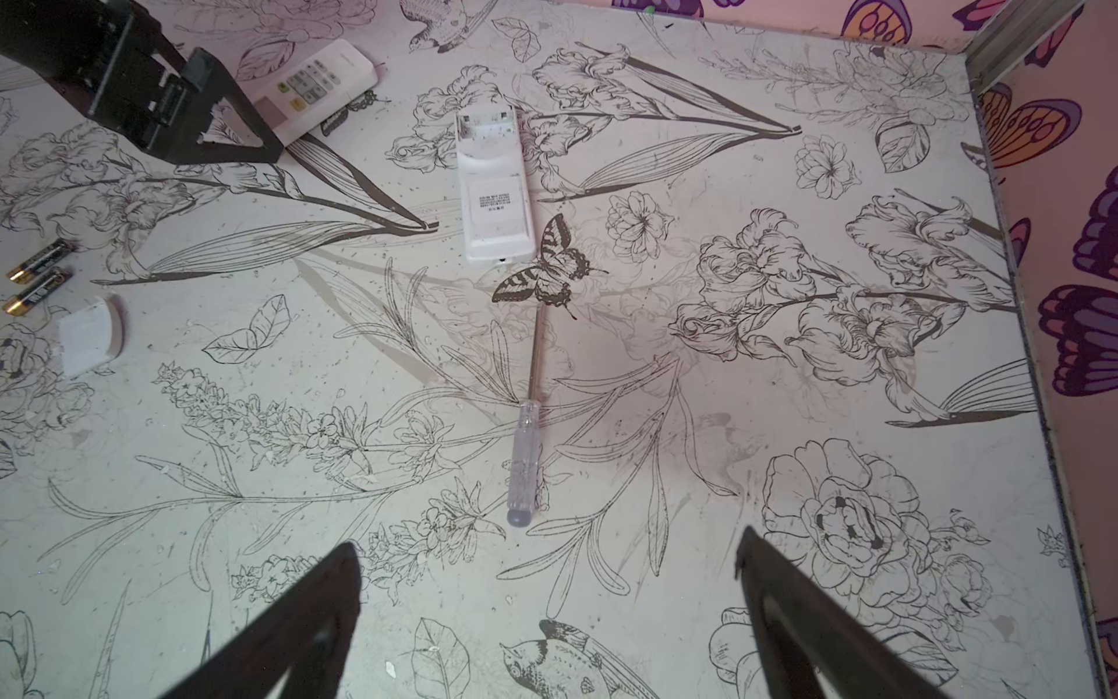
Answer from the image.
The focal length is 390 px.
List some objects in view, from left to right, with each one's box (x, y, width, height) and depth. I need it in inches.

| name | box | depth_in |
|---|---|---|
| white remote control | [250, 39, 128, 107] | 13.7 |
| white remote control | [456, 104, 80, 160] | 12.1 |
| clear handle screwdriver | [507, 305, 37, 222] | 10.2 |

